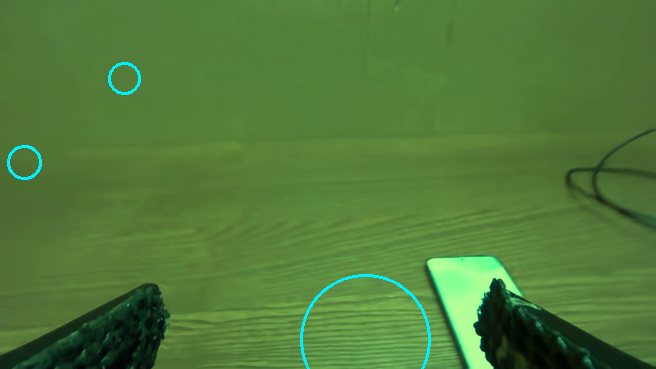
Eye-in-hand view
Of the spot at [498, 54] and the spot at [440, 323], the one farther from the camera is the spot at [498, 54].
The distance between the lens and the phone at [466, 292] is 30.2 centimeters.
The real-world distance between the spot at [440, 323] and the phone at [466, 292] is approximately 4.2 centimeters.
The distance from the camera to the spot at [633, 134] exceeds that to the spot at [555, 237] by 28.6 centimeters.
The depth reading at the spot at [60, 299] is 29.9 centimeters.
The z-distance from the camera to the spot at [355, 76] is 58.3 centimeters.
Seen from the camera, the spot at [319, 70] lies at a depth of 57.0 centimeters.
